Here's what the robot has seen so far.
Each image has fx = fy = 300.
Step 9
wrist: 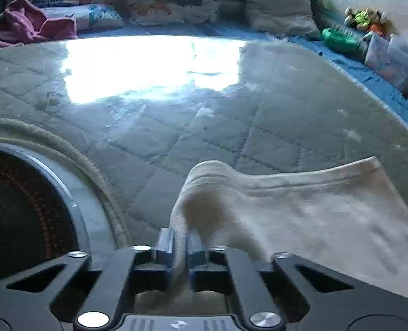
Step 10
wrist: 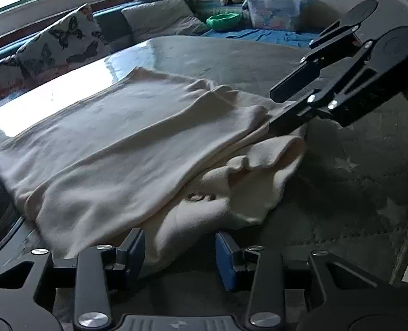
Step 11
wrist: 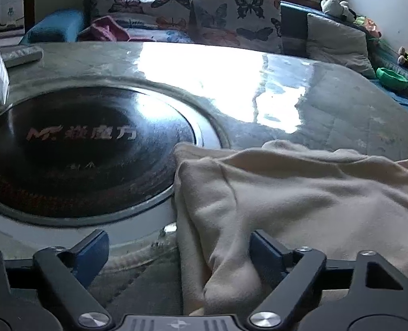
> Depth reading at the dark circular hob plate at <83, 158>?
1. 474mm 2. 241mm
2
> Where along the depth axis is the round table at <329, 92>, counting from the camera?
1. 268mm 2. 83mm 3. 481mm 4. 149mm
3
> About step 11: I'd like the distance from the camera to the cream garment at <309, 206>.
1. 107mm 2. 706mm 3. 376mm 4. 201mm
4
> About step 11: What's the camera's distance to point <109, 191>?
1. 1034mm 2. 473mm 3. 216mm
3
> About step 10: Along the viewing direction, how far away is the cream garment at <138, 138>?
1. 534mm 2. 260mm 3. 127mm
2
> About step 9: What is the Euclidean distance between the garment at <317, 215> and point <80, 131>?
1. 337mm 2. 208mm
2
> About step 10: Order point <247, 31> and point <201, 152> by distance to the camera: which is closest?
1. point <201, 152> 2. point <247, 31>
1
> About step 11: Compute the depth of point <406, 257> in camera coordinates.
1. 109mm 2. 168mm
2
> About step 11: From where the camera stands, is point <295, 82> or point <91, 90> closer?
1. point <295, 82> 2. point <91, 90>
2
